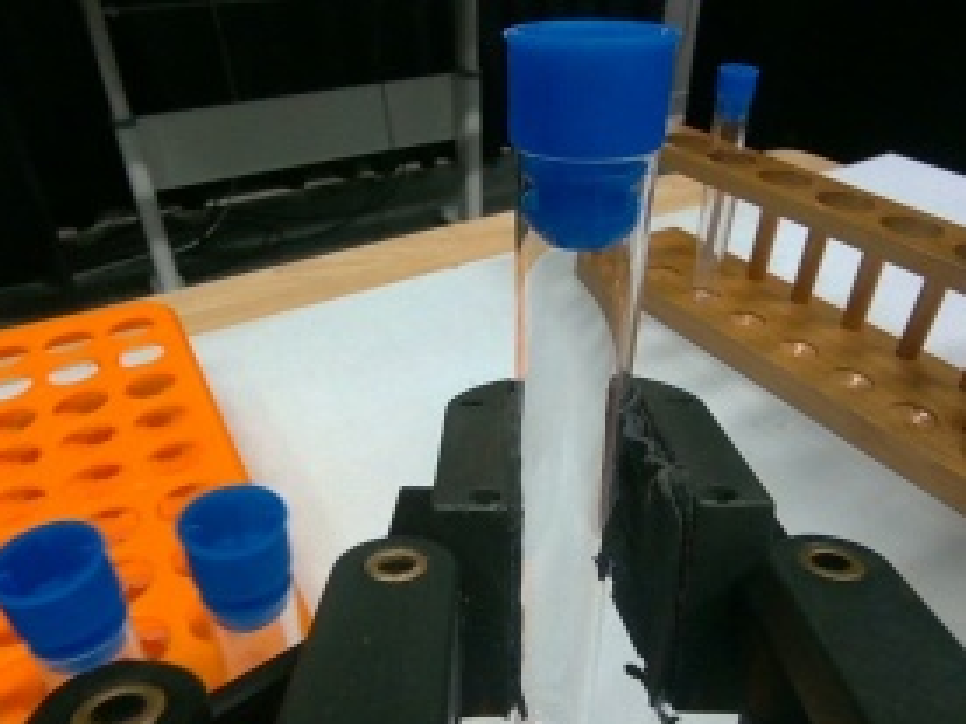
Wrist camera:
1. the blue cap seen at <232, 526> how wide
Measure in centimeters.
About 1.4 centimeters.
